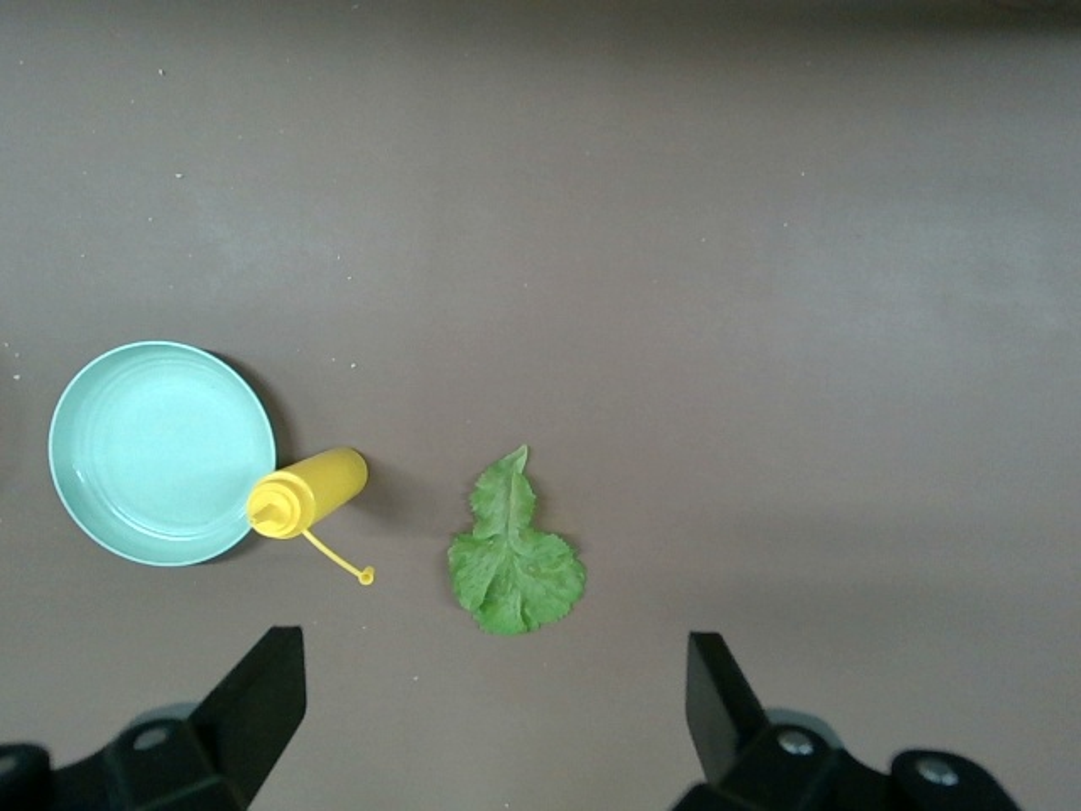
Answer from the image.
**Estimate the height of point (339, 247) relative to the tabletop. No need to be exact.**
about 0 centimeters

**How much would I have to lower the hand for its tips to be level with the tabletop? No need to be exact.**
about 42 centimeters

